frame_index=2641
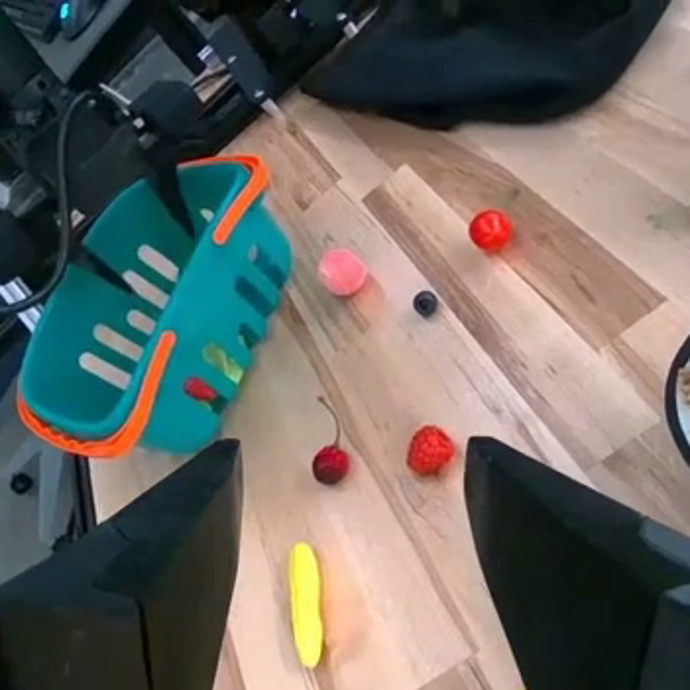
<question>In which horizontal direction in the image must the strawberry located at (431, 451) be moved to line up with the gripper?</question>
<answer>left</answer>
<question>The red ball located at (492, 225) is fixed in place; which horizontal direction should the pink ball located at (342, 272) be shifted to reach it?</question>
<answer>right</answer>
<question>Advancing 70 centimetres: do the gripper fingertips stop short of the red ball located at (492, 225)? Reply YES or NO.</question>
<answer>NO</answer>
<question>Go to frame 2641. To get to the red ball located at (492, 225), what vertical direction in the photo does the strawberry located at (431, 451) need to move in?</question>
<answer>up</answer>
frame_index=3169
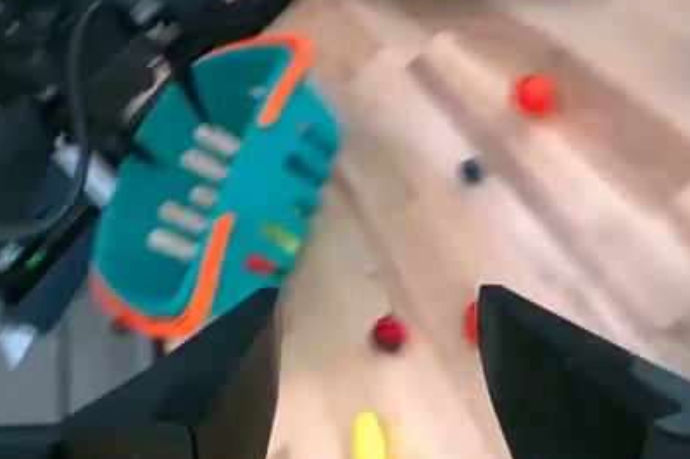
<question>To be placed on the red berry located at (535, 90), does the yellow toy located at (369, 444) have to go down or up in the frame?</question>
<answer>up</answer>
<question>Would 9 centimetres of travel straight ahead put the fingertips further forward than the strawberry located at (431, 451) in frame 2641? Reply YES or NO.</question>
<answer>NO</answer>
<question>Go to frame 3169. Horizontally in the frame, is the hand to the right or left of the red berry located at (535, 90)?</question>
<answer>left</answer>
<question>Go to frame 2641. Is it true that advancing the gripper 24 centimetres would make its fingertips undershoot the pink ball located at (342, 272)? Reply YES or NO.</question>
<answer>YES</answer>
